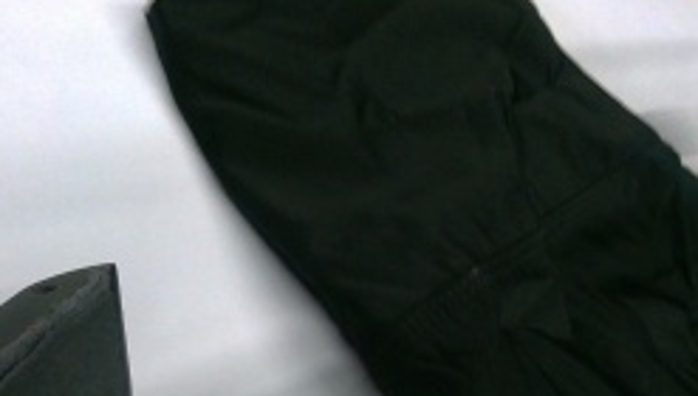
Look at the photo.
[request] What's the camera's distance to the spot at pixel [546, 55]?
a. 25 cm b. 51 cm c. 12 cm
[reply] a
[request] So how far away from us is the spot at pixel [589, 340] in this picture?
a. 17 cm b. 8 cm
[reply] a
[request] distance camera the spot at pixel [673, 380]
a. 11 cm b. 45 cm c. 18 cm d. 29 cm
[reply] c
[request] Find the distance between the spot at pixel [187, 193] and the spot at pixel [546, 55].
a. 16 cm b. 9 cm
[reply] a
